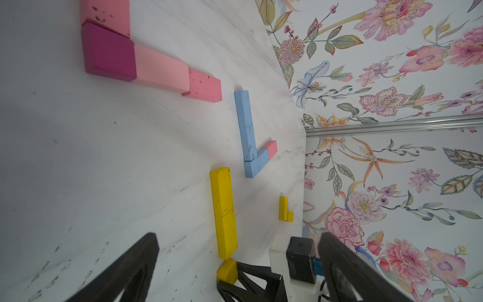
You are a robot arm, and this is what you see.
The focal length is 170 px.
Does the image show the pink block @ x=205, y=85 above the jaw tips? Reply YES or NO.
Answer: YES
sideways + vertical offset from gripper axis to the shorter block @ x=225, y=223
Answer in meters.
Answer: left 0.020 m, down 0.111 m
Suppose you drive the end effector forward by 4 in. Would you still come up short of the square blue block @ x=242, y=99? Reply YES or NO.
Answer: YES
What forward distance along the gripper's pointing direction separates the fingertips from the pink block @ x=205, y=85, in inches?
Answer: 6.4 in
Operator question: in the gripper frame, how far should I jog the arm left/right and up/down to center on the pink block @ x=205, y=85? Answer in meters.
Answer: left 0.043 m, up 0.056 m
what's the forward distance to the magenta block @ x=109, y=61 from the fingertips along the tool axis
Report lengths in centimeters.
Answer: 7.9 cm
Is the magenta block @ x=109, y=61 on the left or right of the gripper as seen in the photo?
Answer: left
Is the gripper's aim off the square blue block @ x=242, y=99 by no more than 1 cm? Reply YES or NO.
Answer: NO
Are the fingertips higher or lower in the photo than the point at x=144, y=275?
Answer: higher
